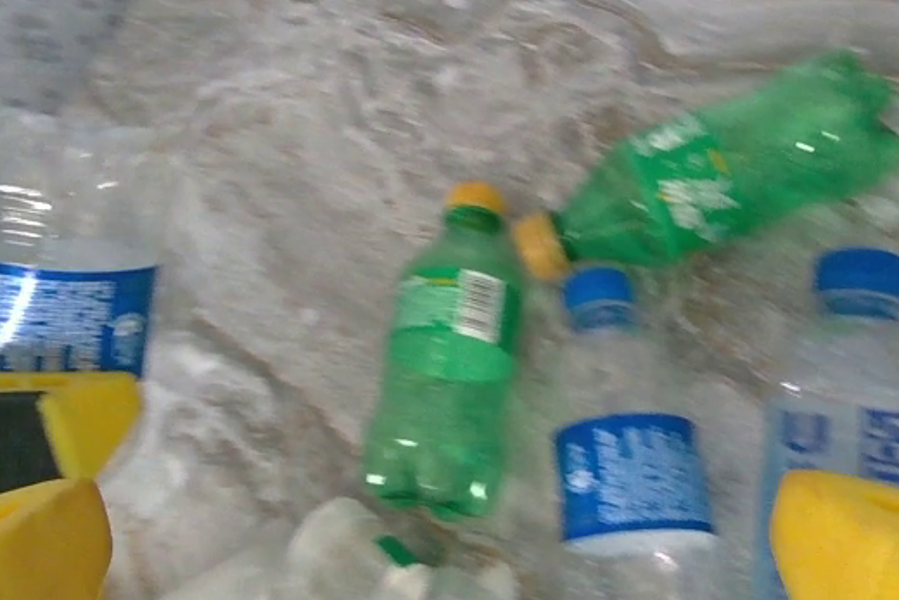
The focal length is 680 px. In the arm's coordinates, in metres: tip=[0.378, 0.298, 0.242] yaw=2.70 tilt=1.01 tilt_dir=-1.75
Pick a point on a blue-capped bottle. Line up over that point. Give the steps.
Blue-capped bottle: pixel (645, 588)
Going straight down, the gripper lands at: (634, 580)
Offset right in the picture ≈ 0.004 m
Offset up in the picture ≈ -0.003 m
Picture right, in the arm's axes = (cos(yaw), sin(yaw)) = (cos(2.70), sin(2.70)) = (-0.904, 0.427)
Picture up, in the arm's axes = (-sin(yaw), cos(yaw)) = (-0.427, -0.904)
Move = offset right × picture right + offset up × picture up = 0.004 × (-0.904, 0.427) + (-0.003) × (-0.427, -0.904) = (-0.002, 0.004) m
Goal = tip + move = (0.378, 0.298) + (-0.002, 0.004) = (0.376, 0.302) m
Distance to move = √((-0.002)² + 0.004²) = 0.004 m
Lined up before the move (within 0.02 m)? 0.004 < 0.02, so yes
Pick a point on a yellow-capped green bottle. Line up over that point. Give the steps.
Yellow-capped green bottle: pixel (434, 446)
Going straight down, the gripper lands at: (634, 580)
Offset right in the picture ≈ -0.069 m
Offset up in the picture ≈ 0.049 m
Picture right, in the arm's axes = (cos(yaw), sin(yaw)) = (cos(2.70), sin(2.70)) = (-0.904, 0.427)
Picture up, in the arm's axes = (-sin(yaw), cos(yaw)) = (-0.427, -0.904)
Move = offset right × picture right + offset up × picture up = -0.069 × (-0.904, 0.427) + 0.049 × (-0.427, -0.904) = (0.041, -0.074) m
Goal = tip + move = (0.378, 0.298) + (0.041, -0.074) = (0.419, 0.224) m
Distance to move = √(0.041² + (-0.074)²) = 0.085 m
Lined up before the move (within 0.02 m)? 0.085 ≥ 0.02, so no
